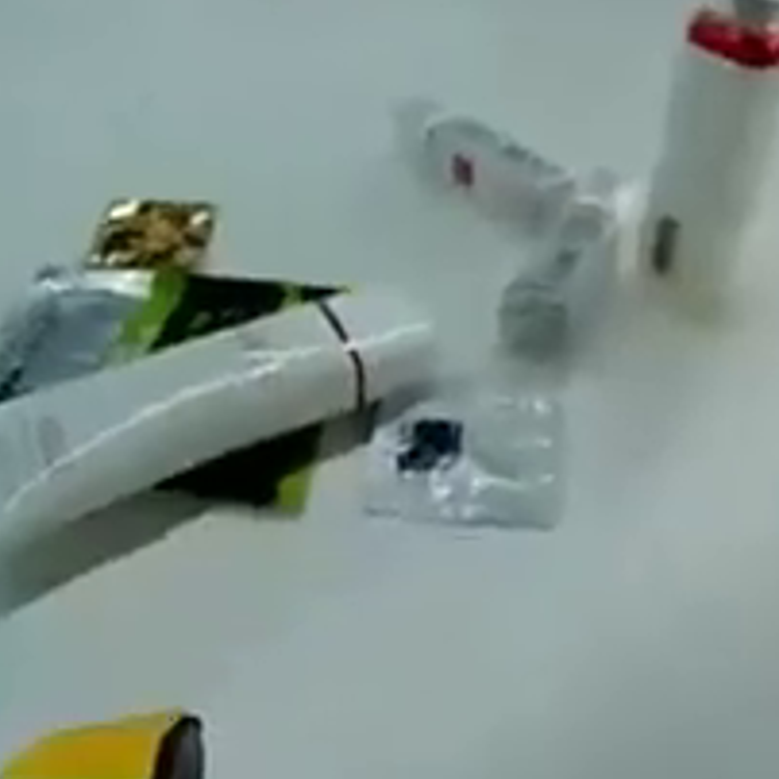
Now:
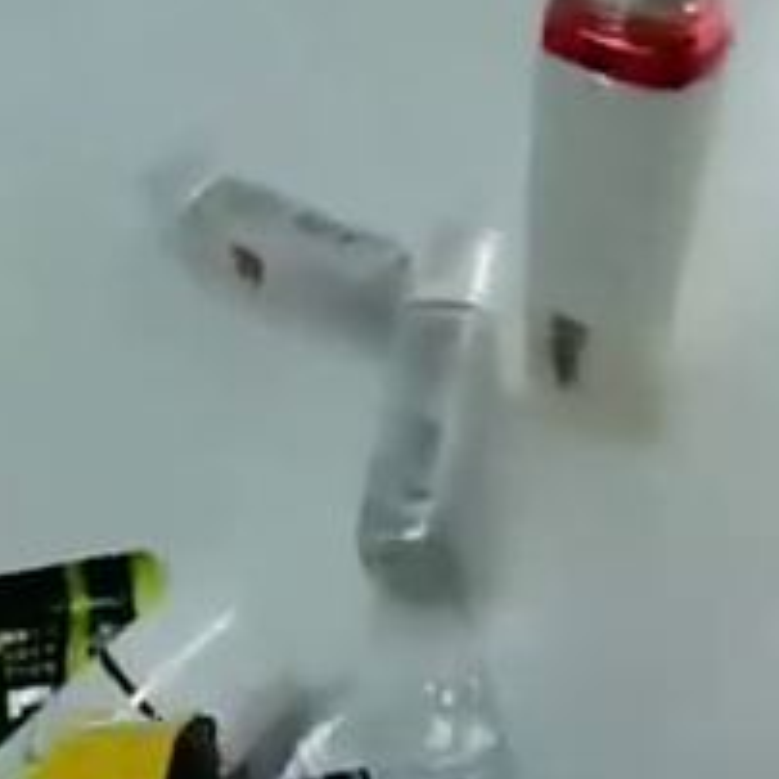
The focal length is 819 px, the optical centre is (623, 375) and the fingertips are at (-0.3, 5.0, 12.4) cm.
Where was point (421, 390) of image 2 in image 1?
[568, 240]
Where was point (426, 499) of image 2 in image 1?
[558, 282]
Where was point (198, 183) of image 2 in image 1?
[434, 117]
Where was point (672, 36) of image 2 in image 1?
[758, 40]
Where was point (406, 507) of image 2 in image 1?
[544, 282]
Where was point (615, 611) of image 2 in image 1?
[662, 398]
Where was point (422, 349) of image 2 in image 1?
[572, 226]
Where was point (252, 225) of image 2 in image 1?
[472, 145]
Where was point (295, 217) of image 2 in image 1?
[502, 148]
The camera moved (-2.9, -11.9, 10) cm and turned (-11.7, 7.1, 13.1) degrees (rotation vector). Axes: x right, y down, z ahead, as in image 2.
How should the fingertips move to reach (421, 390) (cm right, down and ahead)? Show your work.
Same point in image 1: (568, 240)
Lens distortion: small
With the camera's turn undone = (568, 240) rotated by (11.7, -7.1, -13.1) degrees = (407, 86)
Shift in y = 86 - 390 = -304 px
Pixels from centre = 86 - 375 = -289 px
Depth = (focal length * move down - pixels from centre * move ahead) / shift = (819 * (-11.9) - (-289) * 10) / (-304) = (-9746.1 - (-2890)) / (-304) = -6856.1 / (-304) = 22.6 cm
Right of the camera = (x - centre x) * depth / focal length = (421 - 623) * 22.6 / 819 = -5.6 cm
Down from the camera = (y - centre y) * depth / focal length = (390 - 375) * 22.6 / 819 = 0.4 cm
From the fingertips = (right, down, depth) - fingertips = (-5.6, 0.4, 22.6) - (-0.3, 5.0, 12.4) = (-5.3, -4.6, 10.2) cm
Between the fingers? no
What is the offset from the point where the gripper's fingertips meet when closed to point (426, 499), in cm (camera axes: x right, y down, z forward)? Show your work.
Same point in image 1: (558, 282)
Lens distortion: small
With the camera's turn undone = (558, 282) rotated by (11.7, -7.1, -13.1) degrees = (409, 134)
Shift in y = 134 - 499 = -365 px
Pixels from centre = 134 - 375 = -241 px
Depth = (focal length * move down - pixels from centre * move ahead) / shift = (819 * (-11.9) - (-241) * 10) / (-365) = (-9746.1 - (-2410)) / (-365) = -7336.1 / (-365) = 20.1 cm
Right of the camera: about -5.0 cm
Down from the camera: about 3.1 cm
From the fingertips = (right, down, depth) - fingertips = (-5.0, 3.1, 20.1) - (-0.3, 5.0, 12.4) = (-4.7, -1.9, 7.7) cm
Between the fingers? no
